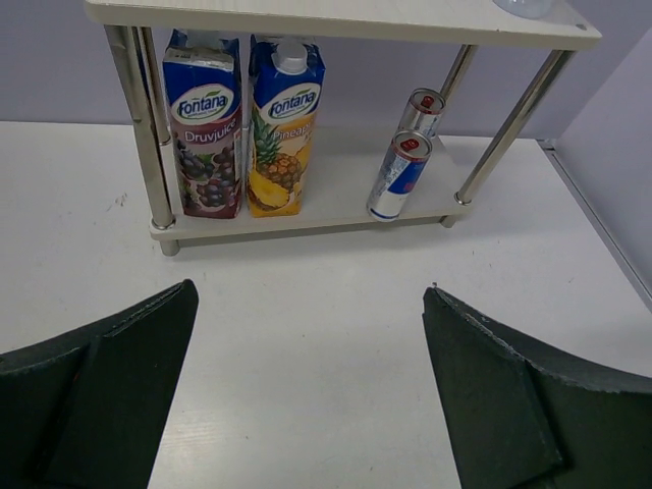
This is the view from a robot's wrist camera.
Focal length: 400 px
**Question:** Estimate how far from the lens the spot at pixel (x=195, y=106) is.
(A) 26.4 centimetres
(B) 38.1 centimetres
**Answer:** (B) 38.1 centimetres

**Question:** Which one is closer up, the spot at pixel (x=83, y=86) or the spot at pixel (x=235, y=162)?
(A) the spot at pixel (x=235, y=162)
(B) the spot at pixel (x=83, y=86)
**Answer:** (A) the spot at pixel (x=235, y=162)

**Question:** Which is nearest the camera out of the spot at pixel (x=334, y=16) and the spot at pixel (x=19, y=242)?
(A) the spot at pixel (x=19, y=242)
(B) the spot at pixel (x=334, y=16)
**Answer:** (B) the spot at pixel (x=334, y=16)

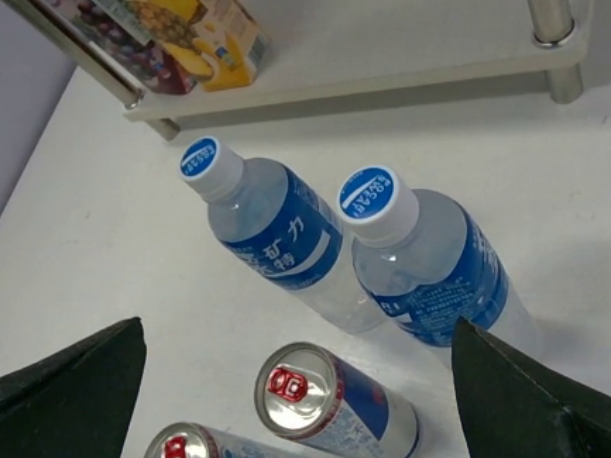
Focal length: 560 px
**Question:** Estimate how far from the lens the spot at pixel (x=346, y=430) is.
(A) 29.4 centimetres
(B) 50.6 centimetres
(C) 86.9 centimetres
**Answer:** (A) 29.4 centimetres

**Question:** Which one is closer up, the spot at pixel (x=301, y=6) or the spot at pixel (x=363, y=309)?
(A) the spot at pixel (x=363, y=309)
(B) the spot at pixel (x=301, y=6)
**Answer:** (A) the spot at pixel (x=363, y=309)

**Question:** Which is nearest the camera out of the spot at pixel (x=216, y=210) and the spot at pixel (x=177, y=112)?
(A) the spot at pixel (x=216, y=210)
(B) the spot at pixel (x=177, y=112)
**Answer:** (A) the spot at pixel (x=216, y=210)

